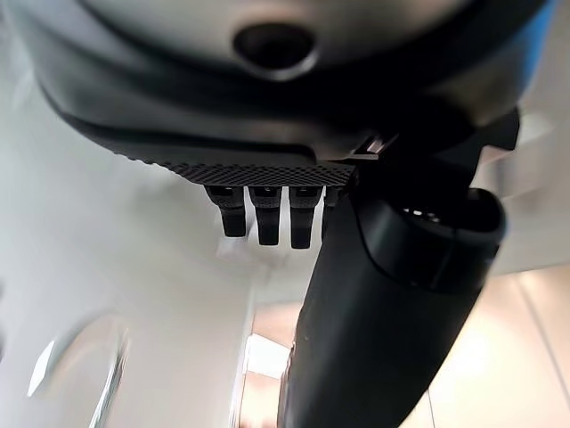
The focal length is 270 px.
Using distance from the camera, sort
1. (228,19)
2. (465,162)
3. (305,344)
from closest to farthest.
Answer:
(228,19) < (465,162) < (305,344)

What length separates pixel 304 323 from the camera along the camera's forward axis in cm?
9.9

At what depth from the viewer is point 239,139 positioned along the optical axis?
0.202ft

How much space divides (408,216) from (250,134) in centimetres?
4.3

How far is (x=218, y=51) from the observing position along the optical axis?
0.05 metres

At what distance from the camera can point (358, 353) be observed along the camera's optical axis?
0.08 meters

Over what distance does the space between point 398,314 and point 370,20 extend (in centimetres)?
6.8

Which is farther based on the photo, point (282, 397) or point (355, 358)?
point (282, 397)

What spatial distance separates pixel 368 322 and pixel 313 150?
2.00 inches

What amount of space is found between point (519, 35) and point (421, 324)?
6.6cm

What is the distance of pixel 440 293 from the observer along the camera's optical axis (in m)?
0.07

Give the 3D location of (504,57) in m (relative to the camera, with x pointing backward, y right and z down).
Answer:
(-0.046, 0.036, -0.029)

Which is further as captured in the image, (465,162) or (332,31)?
(465,162)

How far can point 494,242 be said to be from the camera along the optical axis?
6.5 centimetres

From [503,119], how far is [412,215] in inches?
1.16

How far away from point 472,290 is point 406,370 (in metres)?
0.03

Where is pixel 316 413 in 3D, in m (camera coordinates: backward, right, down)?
(-0.093, 0.007, 0.064)

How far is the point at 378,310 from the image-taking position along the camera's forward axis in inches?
3.01

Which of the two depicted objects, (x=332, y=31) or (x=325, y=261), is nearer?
(x=332, y=31)

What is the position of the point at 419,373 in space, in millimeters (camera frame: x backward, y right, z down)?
(-81, 37, 44)

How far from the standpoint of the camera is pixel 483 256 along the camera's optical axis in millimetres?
66

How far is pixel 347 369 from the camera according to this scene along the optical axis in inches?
3.37

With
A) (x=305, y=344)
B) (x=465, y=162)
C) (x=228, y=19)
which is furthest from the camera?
(x=305, y=344)
